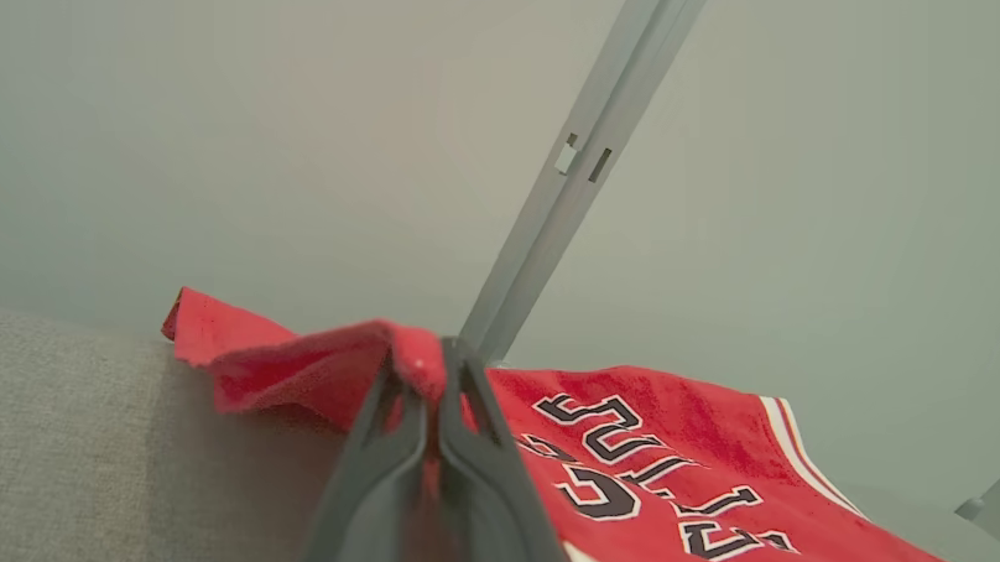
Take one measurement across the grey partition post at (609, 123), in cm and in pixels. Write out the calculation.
True span ~ 6.0 cm
Opposite edges: (575, 105), (629, 135)
Span in the image = sqrt((629 - 575)**2 + (135 - 105)**2) = 62 px
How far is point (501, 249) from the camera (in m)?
0.639
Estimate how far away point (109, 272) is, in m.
0.567
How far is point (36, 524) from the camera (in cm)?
15.9
